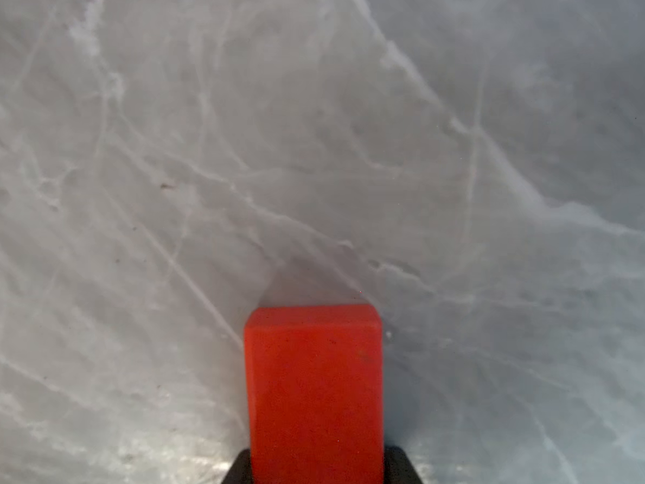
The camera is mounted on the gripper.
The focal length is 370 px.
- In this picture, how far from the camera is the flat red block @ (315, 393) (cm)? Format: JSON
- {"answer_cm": 7.9}
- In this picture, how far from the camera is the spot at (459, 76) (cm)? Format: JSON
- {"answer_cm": 8.6}
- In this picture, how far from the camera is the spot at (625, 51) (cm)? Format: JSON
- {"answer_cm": 8.5}
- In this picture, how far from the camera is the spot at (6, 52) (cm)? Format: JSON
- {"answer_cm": 8.6}
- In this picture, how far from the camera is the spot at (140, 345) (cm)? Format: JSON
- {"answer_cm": 9.2}
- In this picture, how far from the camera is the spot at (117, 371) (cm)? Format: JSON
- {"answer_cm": 9.3}
